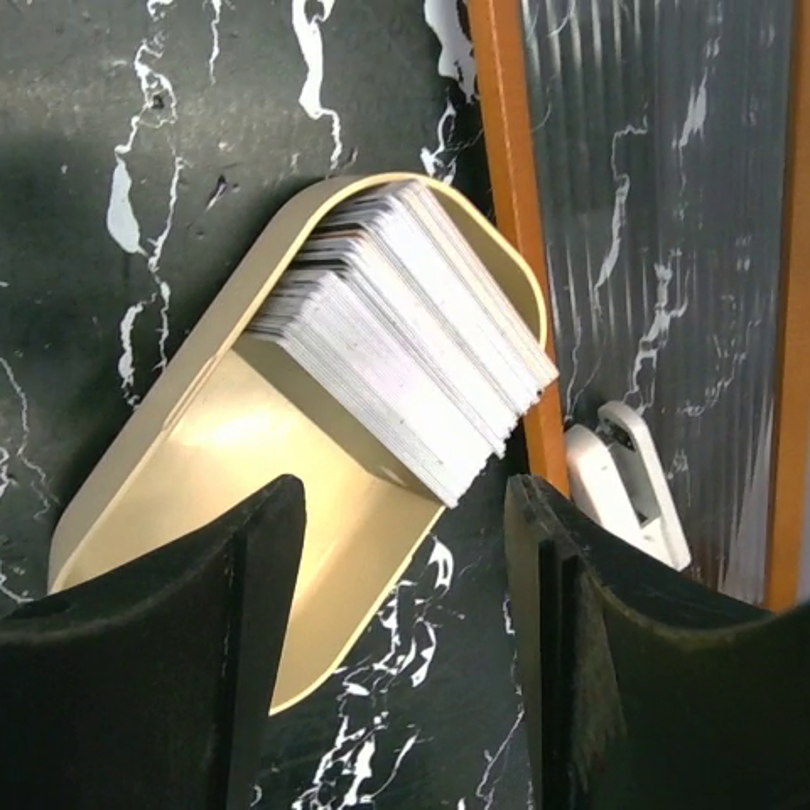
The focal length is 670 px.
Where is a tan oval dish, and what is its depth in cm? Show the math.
Location: (233, 417)
Edge pixels: (184, 342), (436, 518)
Apparent size = √((436 − 184)² + (518 − 342)²) = 307 px
Physical size ≈ 10.4 cm
Distance from the camera = focal length × physical size / apparent size = 670 × 10.4 / 307 = 22.7 cm
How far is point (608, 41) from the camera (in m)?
0.261
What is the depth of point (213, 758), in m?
0.085
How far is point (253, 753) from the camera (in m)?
0.105
